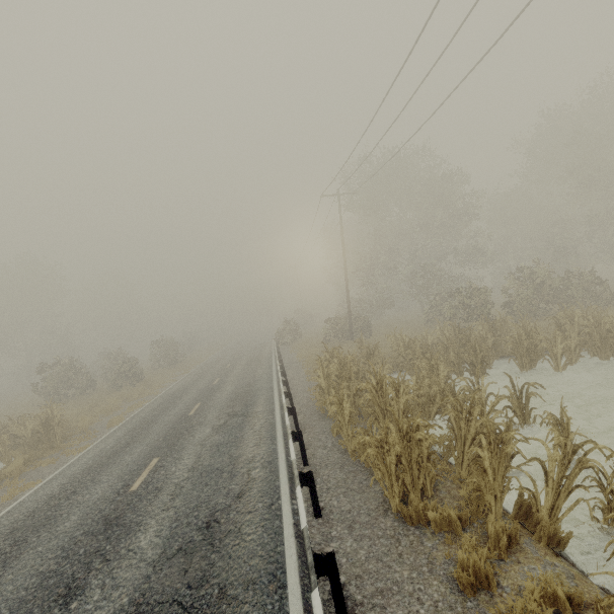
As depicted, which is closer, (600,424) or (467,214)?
(600,424)

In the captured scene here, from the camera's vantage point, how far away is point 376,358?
14.1 meters

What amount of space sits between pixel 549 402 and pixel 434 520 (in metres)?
7.39

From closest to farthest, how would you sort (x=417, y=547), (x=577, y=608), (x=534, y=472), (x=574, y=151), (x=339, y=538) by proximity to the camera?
(x=577, y=608) → (x=417, y=547) → (x=339, y=538) → (x=534, y=472) → (x=574, y=151)

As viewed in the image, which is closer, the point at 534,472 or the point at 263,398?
the point at 534,472

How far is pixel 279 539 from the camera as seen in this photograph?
5331 mm

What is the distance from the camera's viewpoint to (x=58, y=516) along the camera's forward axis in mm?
7522

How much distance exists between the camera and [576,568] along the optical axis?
413 centimetres

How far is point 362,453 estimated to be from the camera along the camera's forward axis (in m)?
7.29

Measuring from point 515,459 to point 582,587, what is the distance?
168 inches

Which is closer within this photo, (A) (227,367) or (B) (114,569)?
(B) (114,569)

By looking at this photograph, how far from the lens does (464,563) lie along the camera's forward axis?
160 inches

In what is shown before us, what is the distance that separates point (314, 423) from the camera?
10.6 m

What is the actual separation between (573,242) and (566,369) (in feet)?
69.1

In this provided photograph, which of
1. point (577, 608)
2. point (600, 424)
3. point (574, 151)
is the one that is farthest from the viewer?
point (574, 151)

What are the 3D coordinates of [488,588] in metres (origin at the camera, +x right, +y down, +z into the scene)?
(2.21, 3.41, 3.90)

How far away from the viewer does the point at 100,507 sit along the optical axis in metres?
7.48

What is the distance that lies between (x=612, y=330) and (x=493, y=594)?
1091 cm

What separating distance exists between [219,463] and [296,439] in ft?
7.54

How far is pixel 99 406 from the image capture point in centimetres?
2137

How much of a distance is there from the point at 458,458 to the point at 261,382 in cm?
1266

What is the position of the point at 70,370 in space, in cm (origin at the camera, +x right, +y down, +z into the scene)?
(-1784, 479, 2493)
